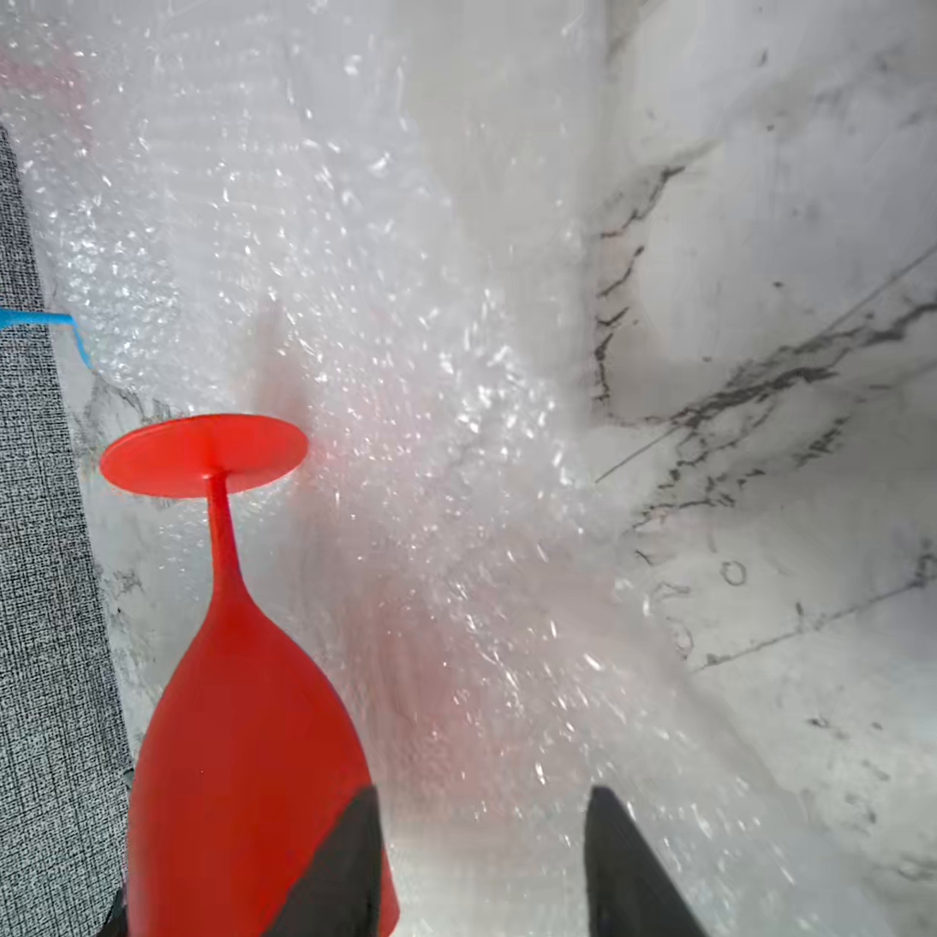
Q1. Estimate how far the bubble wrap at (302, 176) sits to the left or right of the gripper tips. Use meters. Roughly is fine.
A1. left by 0.07 m

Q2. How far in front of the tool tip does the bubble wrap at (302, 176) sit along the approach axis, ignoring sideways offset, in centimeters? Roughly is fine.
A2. 18 cm

